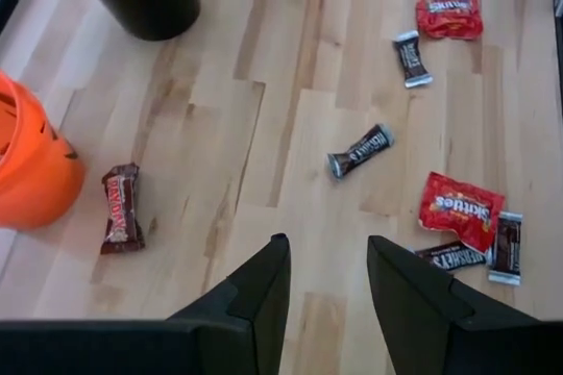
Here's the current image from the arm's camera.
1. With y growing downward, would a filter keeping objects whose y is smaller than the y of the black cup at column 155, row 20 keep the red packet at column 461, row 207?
No.
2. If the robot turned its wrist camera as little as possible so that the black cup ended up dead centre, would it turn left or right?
Left.
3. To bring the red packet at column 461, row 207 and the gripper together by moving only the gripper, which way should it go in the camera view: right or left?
Right.
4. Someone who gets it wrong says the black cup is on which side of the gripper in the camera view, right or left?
Right.
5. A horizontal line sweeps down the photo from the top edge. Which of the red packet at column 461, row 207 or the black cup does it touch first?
The black cup.
